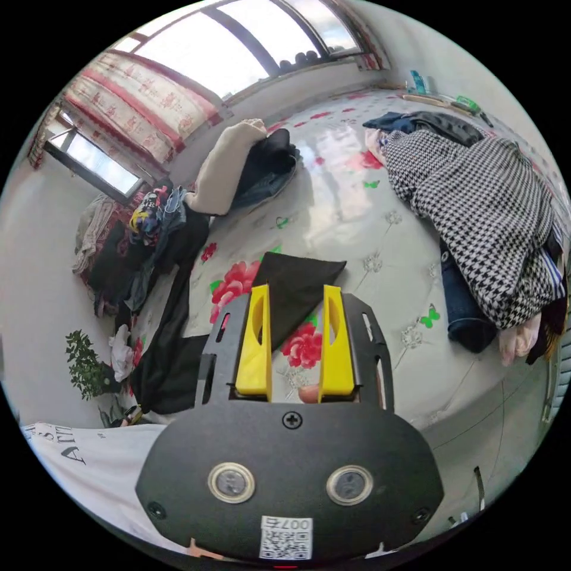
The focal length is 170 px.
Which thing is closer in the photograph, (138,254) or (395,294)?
(395,294)

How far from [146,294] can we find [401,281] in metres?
0.97

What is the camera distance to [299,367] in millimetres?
233

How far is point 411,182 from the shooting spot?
0.699ft

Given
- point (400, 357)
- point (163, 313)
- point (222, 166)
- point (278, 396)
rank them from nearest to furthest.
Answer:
point (400, 357) < point (278, 396) < point (222, 166) < point (163, 313)

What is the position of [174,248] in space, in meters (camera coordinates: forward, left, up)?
(0.550, 0.437, 0.162)

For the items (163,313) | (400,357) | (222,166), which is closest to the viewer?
(400,357)

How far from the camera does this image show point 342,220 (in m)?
0.29

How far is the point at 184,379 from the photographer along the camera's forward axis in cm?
33.2

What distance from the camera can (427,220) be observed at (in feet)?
0.70

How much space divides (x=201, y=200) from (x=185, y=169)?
116.0 centimetres

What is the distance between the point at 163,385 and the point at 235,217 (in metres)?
0.56

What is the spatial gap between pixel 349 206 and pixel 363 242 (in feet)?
0.32

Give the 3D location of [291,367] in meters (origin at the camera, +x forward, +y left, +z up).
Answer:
(0.238, -0.007, -0.117)

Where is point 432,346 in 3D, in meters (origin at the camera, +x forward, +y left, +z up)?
(0.158, -0.186, -0.072)

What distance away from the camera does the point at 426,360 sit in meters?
0.16

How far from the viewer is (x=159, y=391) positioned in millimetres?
358

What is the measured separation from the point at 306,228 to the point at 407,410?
13.84 inches

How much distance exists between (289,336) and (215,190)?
0.43m

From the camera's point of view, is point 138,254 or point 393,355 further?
point 138,254

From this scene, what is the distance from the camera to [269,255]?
34.0cm

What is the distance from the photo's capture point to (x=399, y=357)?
17.5 centimetres

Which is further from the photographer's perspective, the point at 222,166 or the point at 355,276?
the point at 222,166
